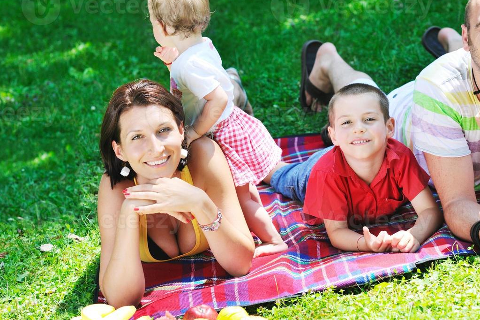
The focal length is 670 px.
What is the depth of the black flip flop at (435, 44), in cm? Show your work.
Edges: (429, 27), (436, 58)
True span ≈ 27.0 cm
Span in pixels = sqrt((436 - 429)^2 + (58 - 27)^2) = 32 px
Distance from the camera = focal length * true span / span in pixels = 670 * 27.0 / 32 = 565.3 cm
